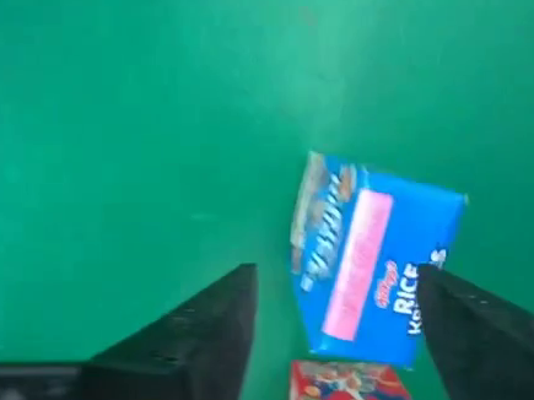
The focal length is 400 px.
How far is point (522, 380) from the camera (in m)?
0.063
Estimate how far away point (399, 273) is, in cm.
14.2
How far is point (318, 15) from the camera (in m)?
0.241
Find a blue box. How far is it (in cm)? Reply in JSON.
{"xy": [378, 257], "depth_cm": 14.1}
